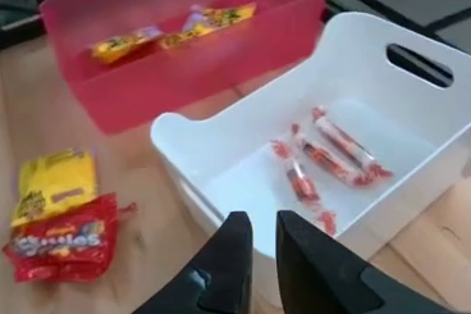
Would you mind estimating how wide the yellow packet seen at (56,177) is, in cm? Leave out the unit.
5.9
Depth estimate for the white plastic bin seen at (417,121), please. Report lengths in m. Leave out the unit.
0.316
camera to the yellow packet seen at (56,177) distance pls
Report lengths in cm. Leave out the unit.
33.1
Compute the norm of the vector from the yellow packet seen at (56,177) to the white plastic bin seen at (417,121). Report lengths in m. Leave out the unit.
0.285
